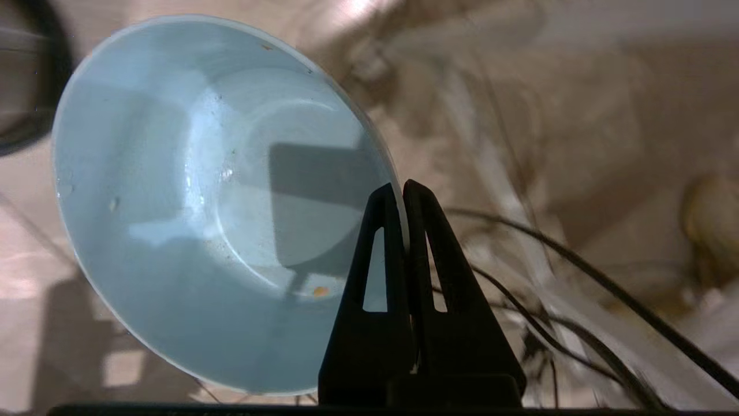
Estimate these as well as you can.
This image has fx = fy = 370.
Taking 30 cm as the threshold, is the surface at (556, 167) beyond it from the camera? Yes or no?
yes

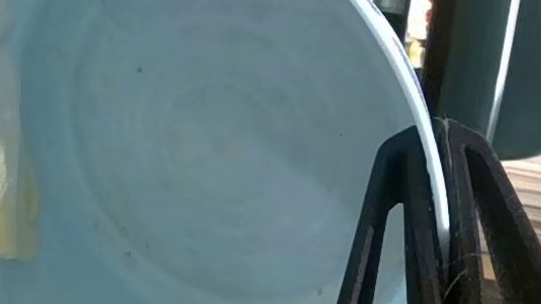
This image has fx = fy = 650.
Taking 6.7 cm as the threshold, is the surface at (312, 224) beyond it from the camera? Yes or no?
yes

